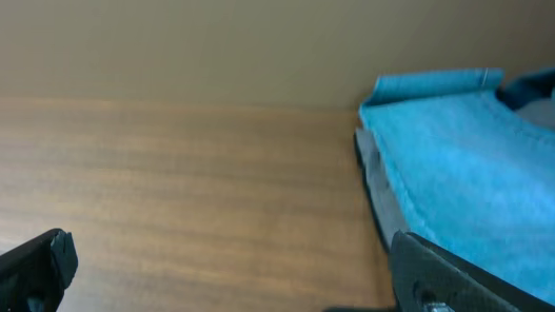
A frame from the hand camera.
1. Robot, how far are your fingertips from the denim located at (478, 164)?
about 40.0 cm
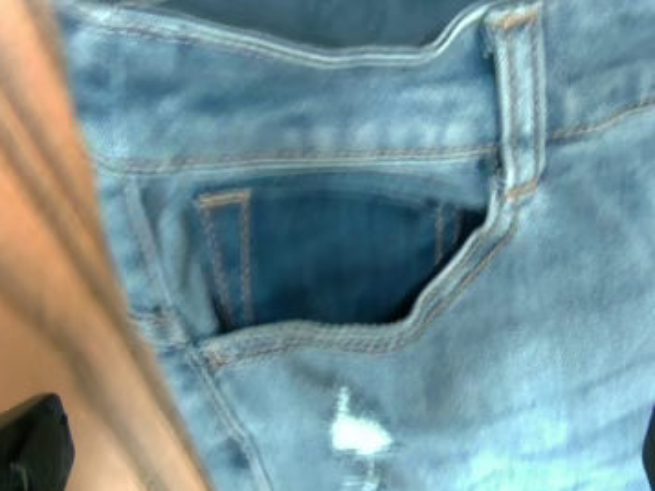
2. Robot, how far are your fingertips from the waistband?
about 9.0 cm
